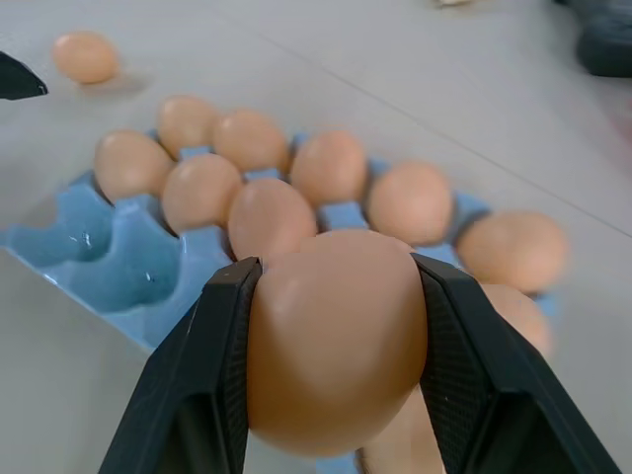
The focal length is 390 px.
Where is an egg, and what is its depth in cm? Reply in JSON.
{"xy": [84, 56], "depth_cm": 33.5}
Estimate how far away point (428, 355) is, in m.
0.08
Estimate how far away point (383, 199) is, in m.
0.20
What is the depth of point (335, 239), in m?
0.09
